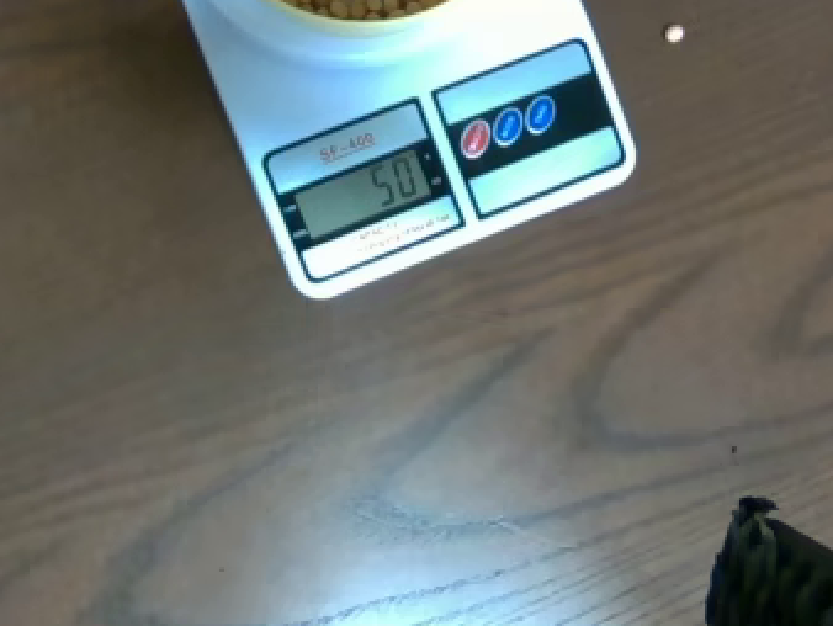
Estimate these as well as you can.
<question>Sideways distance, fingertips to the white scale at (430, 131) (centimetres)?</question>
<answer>Right 3.2 centimetres.</answer>
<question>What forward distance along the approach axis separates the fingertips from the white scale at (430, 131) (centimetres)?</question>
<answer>24.4 centimetres.</answer>
